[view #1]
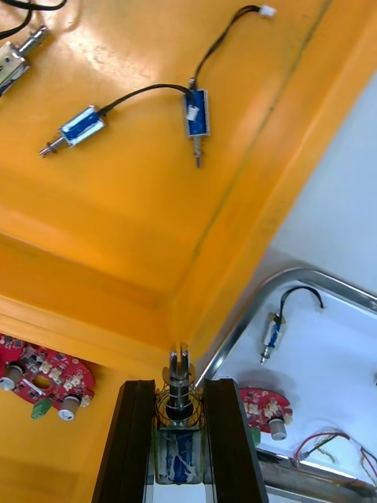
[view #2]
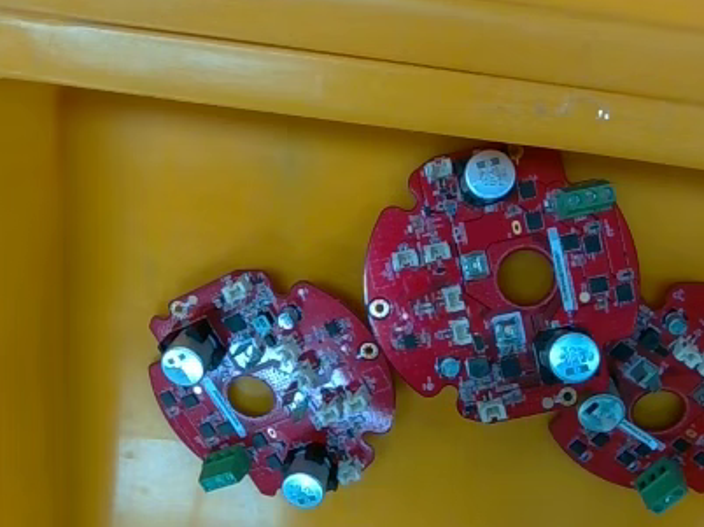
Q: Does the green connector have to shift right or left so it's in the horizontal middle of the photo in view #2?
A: left
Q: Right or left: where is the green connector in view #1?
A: left
